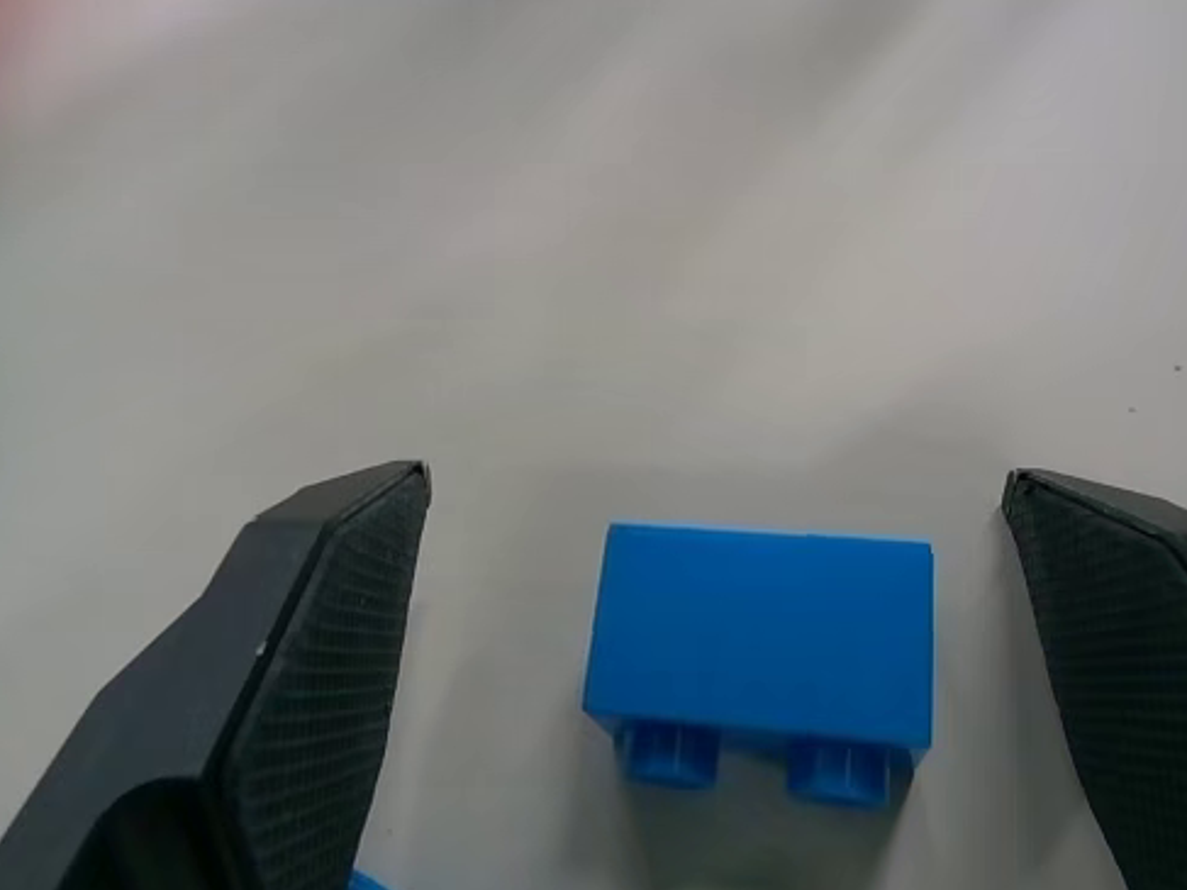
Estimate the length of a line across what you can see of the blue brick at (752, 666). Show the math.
True size ≈ 3.0 cm
Edges: (587, 657), (933, 676)
Apparent size = √((933 − 587)² + (676 − 657)²) = 347 px
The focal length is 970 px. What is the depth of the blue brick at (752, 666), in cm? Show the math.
Depth = focal length × true size ÷ apparent size = 970 × 3.0 ÷ 347 = 8.4 cm
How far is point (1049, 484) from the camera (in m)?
0.10
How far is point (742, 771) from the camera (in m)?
0.10
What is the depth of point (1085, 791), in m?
0.08
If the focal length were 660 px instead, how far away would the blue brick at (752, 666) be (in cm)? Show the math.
Depth = focal length × true size ÷ apparent size = 660 × 3.0 ÷ 347 = 5.7 cm
